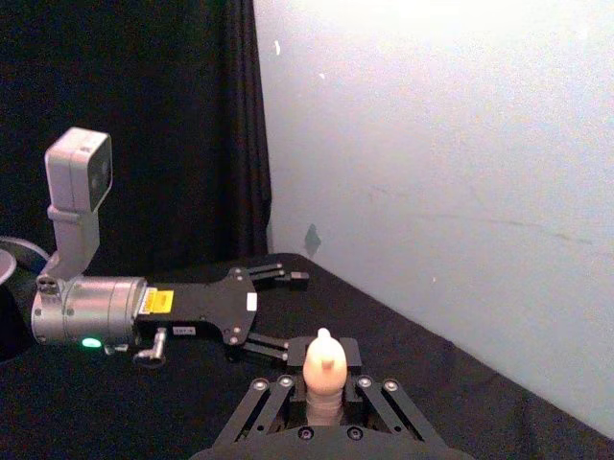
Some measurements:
- the spoon near [323, 362] depth estimate (cm): 12.8
- the spot at [80, 142] distance from lens (cm): 22.5
- the spot at [264, 231] observed depth (cm): 99.8
- the spot at [120, 290] or the spot at [46, 387] in front: spot at [120, 290]
